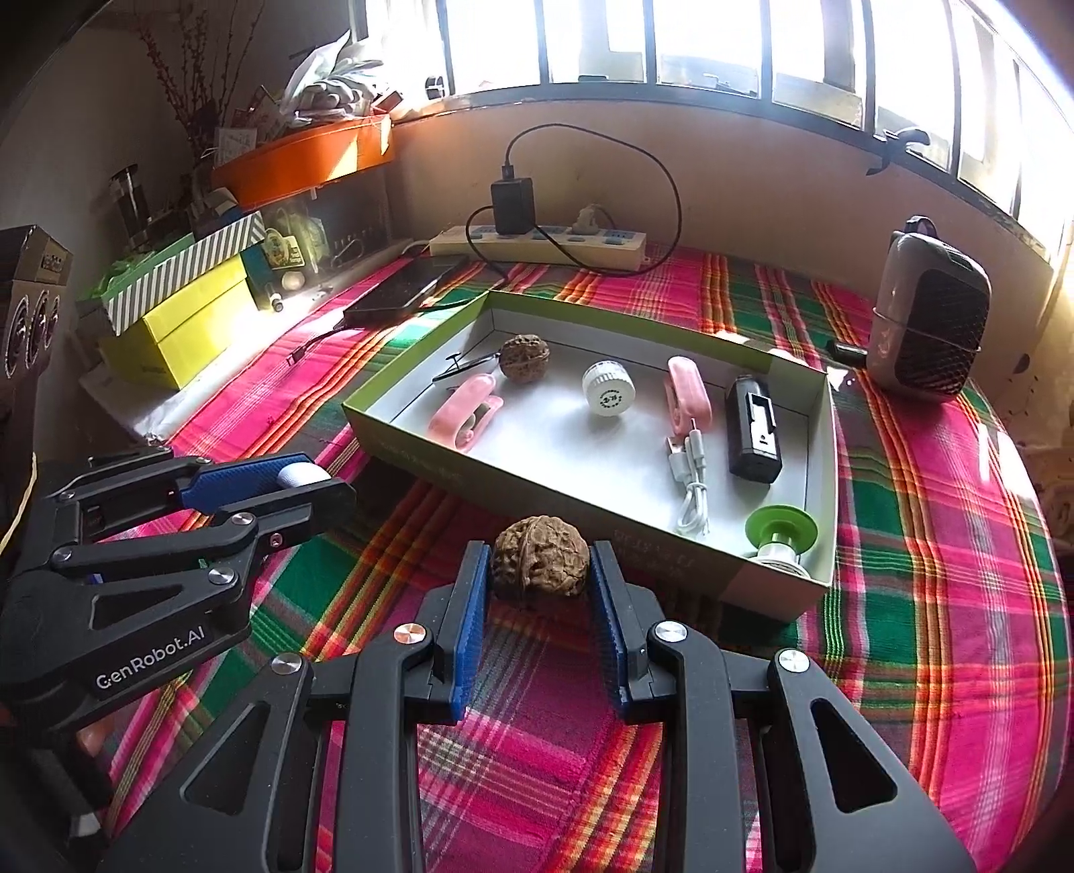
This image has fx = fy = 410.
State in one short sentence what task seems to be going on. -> A gripper is moving a walnut into or out of a shallow box of small items.
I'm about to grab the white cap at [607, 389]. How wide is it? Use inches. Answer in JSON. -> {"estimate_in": 1.1}
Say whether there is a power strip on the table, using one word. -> Yes
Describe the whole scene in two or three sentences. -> Black gripper jaws with blue pads hold a walnut above a table covered with a bright plaid cloth, and another gripper is visible on the left. A shallow green-edged box holds another walnut, pink clips, a white cable and other small items. Behind it are a power strip with a charger, some boxes, and a bright barred window.
